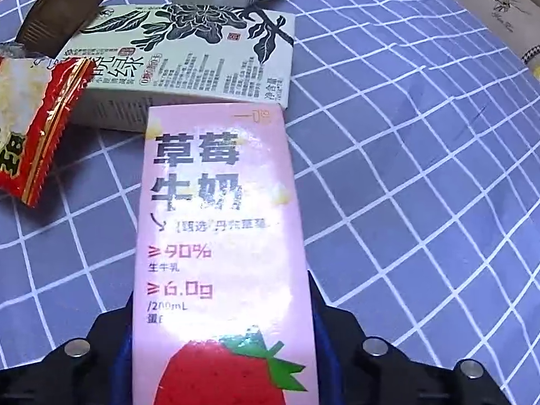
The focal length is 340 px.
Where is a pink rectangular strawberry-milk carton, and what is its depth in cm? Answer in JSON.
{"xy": [224, 356], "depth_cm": 7.9}
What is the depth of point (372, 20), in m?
0.204
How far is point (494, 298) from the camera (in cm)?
11.5
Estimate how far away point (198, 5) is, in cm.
16.0
